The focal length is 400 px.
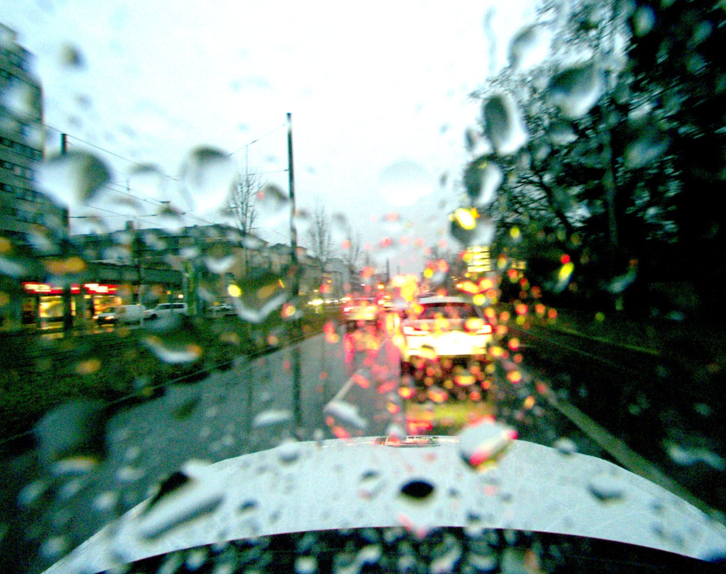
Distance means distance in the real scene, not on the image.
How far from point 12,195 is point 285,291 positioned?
3414 cm

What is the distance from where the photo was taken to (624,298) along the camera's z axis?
1144 centimetres

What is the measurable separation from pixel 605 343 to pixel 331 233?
17.4 metres

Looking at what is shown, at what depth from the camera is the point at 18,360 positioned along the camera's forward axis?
11.9 m

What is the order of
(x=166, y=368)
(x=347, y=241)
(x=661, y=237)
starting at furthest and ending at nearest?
(x=347, y=241) > (x=661, y=237) > (x=166, y=368)

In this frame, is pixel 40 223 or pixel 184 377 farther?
pixel 40 223

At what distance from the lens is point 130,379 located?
7.56 m

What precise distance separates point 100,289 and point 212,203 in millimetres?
44591

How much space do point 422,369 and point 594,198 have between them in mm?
9279

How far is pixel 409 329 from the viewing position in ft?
23.8

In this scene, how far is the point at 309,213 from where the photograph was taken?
79.7 feet

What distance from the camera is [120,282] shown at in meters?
54.8

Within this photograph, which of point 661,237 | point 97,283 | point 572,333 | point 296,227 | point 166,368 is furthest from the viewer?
point 97,283

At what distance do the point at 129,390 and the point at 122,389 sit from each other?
13 cm

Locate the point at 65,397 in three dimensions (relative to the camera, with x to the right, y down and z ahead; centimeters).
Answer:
(-442, 163, 644)

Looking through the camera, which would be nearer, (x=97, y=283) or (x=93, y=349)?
(x=93, y=349)

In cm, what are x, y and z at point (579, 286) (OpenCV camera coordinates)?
(872, -3, 1500)

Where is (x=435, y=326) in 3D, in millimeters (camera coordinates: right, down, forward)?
(1362, 713, 7144)

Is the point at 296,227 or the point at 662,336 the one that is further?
the point at 296,227

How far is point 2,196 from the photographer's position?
5159 centimetres

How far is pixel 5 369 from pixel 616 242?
15499 mm

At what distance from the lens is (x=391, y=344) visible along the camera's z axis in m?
7.17

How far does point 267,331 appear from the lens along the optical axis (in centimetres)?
1748
